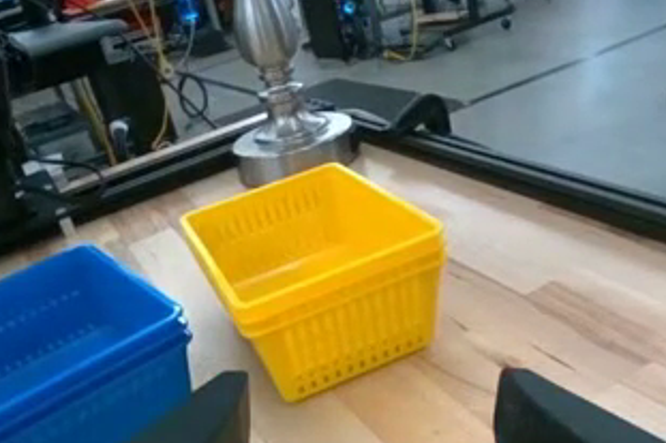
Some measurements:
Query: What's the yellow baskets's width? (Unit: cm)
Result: It's about 11.7 centimeters across.
